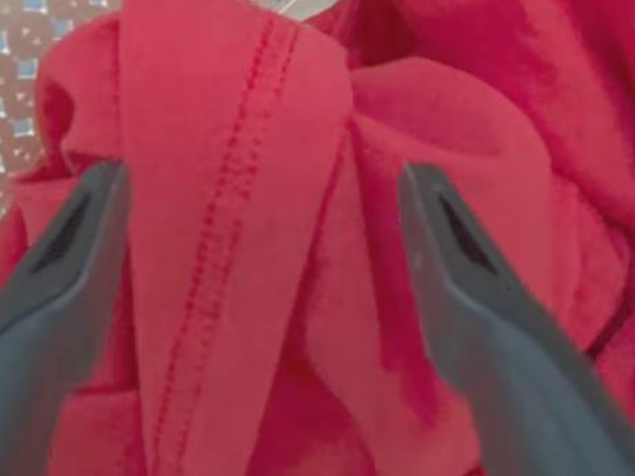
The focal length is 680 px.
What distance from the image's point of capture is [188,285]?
10.9cm

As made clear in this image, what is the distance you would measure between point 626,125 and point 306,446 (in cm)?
9.7

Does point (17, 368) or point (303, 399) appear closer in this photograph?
point (17, 368)

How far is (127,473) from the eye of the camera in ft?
0.422

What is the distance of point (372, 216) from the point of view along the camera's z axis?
113 mm

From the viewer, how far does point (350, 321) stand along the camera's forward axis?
0.382 ft

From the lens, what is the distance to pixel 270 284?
10.9 centimetres

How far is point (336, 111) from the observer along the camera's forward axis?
108 mm

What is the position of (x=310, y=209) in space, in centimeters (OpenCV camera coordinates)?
(-0.1, -0.5, 10.7)

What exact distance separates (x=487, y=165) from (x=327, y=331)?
4.1 cm

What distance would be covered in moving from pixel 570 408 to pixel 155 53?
0.246 feet

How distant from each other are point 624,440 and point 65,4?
0.423 ft

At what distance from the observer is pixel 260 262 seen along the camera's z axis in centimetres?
10.8

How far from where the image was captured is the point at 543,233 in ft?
0.436

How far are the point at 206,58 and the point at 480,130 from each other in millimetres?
55

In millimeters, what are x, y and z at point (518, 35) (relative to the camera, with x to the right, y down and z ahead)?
(45, -46, 153)

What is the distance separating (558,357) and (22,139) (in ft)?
0.417

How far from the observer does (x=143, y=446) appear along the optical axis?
12.5 centimetres

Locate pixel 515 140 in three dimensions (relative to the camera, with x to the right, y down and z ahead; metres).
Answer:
(0.037, -0.019, 0.130)
